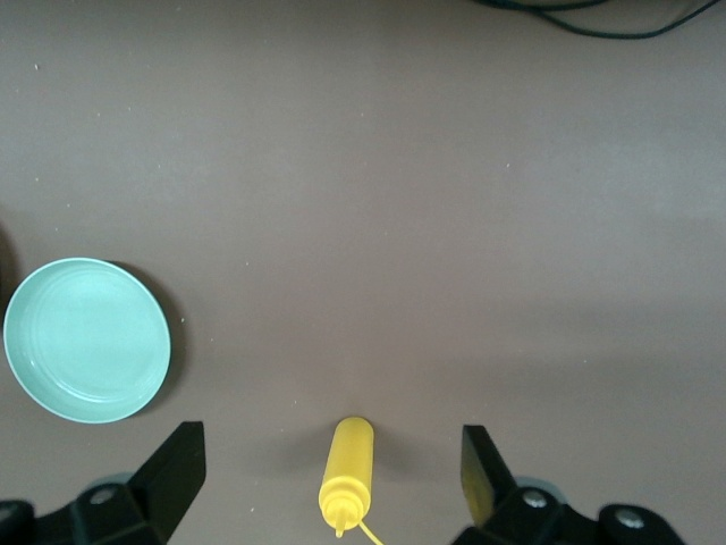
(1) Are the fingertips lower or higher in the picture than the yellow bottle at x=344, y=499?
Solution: In the picture, the fingertips appear higher than the yellow bottle at x=344, y=499.
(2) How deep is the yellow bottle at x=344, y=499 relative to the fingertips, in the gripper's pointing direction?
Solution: Roughly 203 mm ahead of the tips.
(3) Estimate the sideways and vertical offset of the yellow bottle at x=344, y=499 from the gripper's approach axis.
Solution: You'd move 6 mm left and 162 mm down.
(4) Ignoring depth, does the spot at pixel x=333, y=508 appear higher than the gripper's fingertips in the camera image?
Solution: No.
